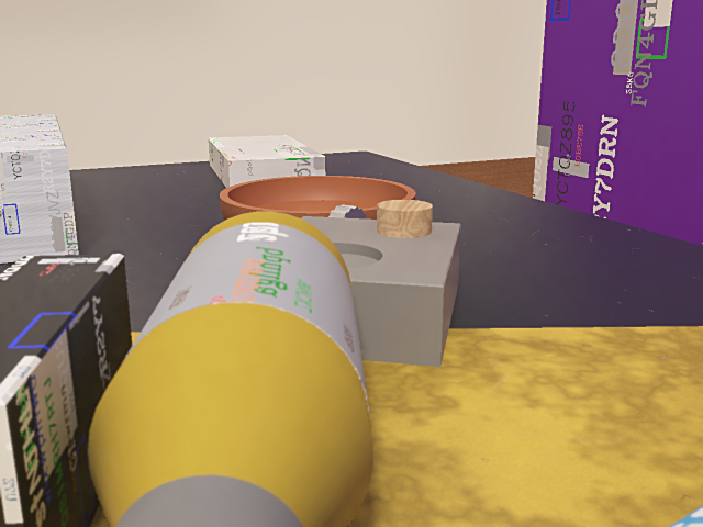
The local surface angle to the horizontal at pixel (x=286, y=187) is 84 deg.
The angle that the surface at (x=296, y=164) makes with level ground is 89 deg.
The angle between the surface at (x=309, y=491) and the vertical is 22 deg.
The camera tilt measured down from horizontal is 17 deg.
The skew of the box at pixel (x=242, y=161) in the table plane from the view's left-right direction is 73 deg.
